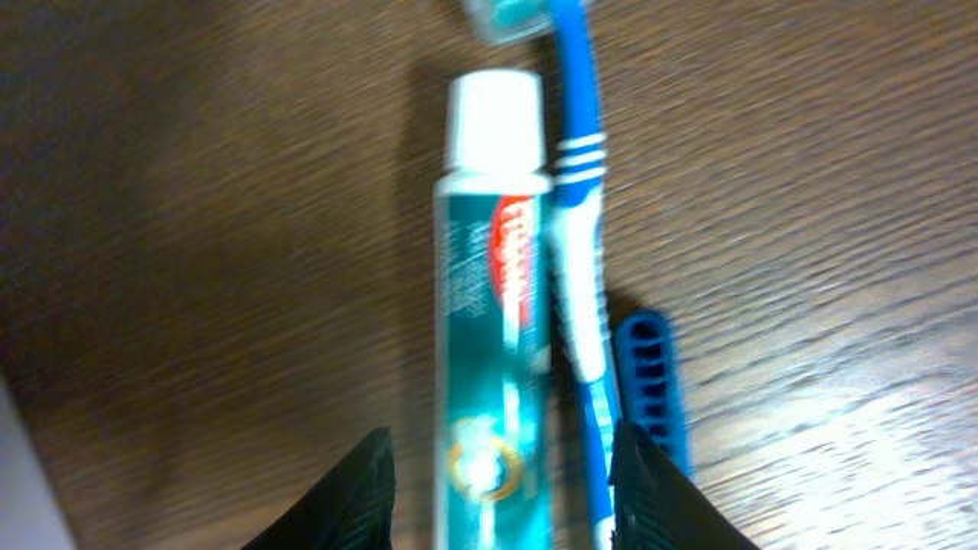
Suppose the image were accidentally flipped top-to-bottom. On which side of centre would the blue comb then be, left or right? right
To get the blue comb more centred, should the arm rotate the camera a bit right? yes
